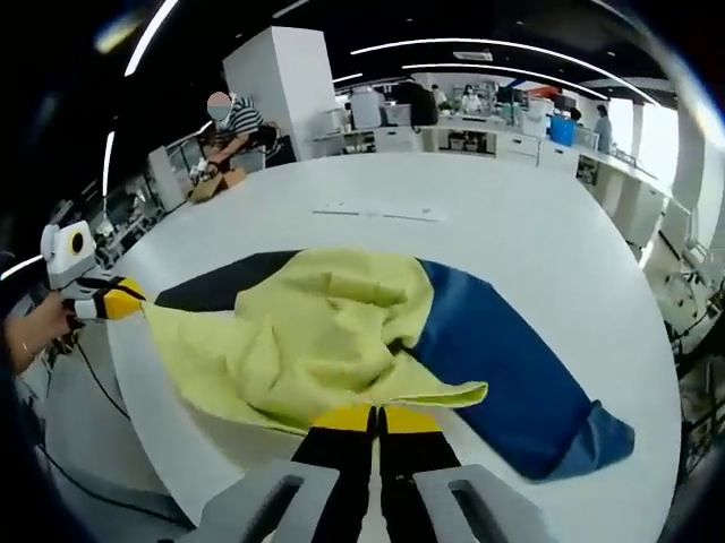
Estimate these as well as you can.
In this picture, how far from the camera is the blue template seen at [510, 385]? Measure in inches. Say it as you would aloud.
Seven inches.
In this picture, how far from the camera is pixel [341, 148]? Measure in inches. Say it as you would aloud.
One hundred eleven inches.
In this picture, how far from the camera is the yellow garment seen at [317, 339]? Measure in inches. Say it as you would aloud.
Ten inches.
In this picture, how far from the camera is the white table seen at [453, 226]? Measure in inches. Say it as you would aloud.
Sixteen inches.
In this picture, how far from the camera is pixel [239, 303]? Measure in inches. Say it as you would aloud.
Twelve inches.
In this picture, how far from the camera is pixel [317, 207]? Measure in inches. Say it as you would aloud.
Twenty-two inches.
